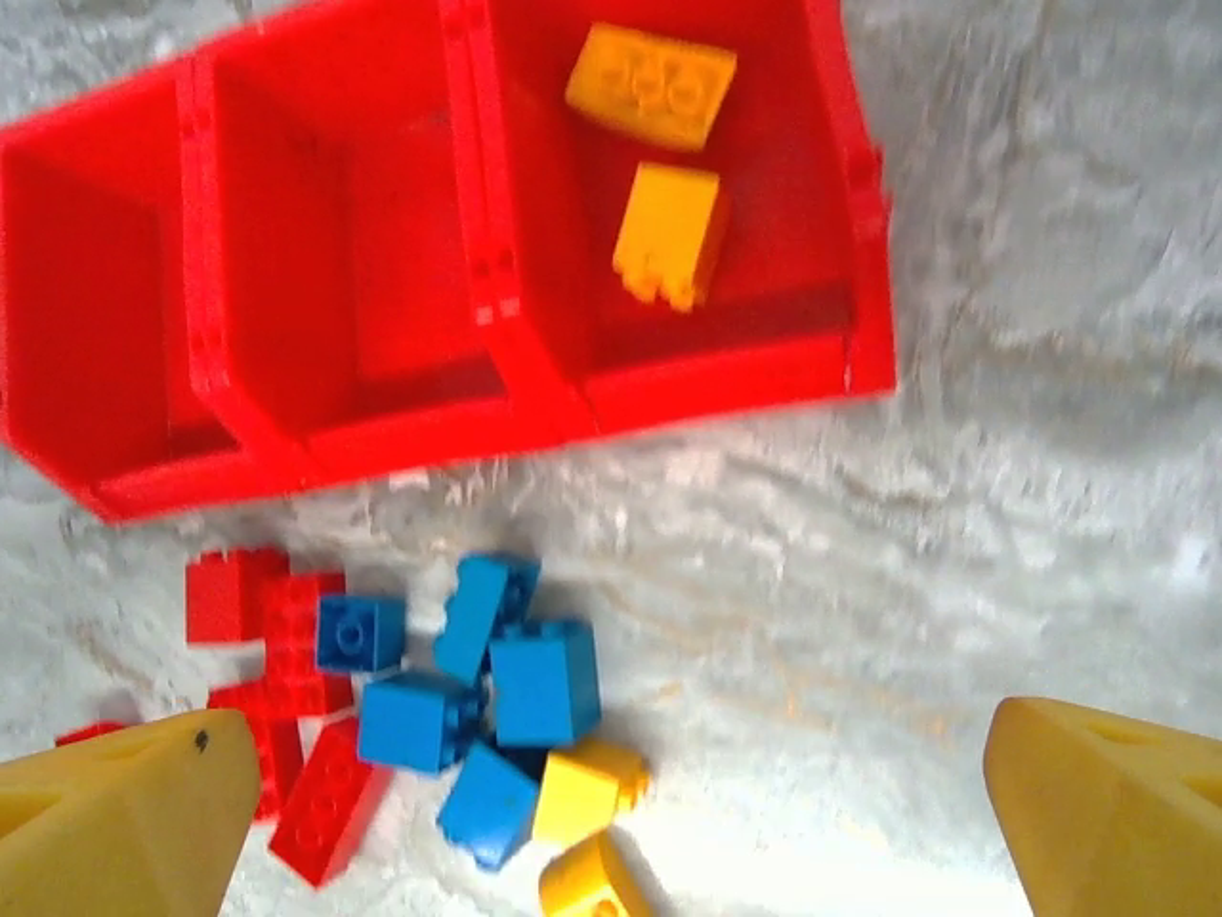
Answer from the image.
Q: Measuring how far the yellow-orange lego located at x=652, y=86 is from the blue brick located at x=422, y=717, with the tape's end hooked on the blue brick located at x=422, y=717, which way does the tape run across the photo: left or right?
A: right
Q: After rotating the image 180 degrees, would the blue lego located at x=545, y=669 be shown lower than the yellow-orange lego located at x=652, y=86?
A: no
Q: Is the yellow-orange lego located at x=652, y=86 the wrong answer to 'which is more to the right in this image, the yellow-orange lego located at x=652, y=86 or the blue brick located at x=422, y=717?'
A: no
